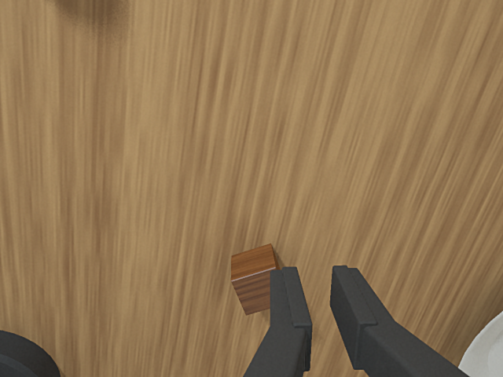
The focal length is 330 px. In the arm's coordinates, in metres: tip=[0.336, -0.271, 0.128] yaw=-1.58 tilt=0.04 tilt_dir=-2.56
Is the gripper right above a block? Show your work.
Block: pixel (253, 277)
Where the gripper would land: (281, 193)
Error right in the image ~ -0.020 m
Error up in the image ~ -0.041 m
Image right, in the arm's axes = (cos(yaw), sin(yaw)) = (cos(-1.58), sin(-1.58)) = (-0.009, -1.000)
Image up, in the arm's axes = (-sin(yaw), cos(yaw)) = (1.000, -0.009)
Move = error right * image right + error up * image up = -0.020 * (-0.009, -1.000) + (-0.041) * (1.000, -0.009) = (-0.041, 0.020) m
Target = tip + move = (0.336, -0.271) + (-0.041, 0.020) = (0.295, -0.251) m
Distance to move = sqrt((-0.041)**2 + 0.020**2) = 0.046 m
Lined up (within 0.02 m)? 0.046 >= 0.02, so no
